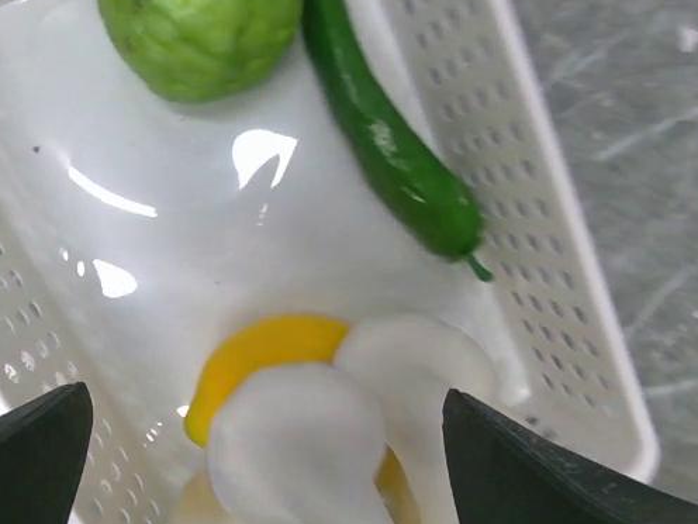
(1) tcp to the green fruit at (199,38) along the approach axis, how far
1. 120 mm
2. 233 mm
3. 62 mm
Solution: 1
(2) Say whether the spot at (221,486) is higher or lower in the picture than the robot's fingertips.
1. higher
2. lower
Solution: 2
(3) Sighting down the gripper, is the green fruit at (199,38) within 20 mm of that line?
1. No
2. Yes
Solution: 1
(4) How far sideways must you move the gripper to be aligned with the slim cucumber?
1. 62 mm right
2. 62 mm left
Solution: 1
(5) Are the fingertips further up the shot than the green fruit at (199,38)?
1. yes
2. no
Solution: 2
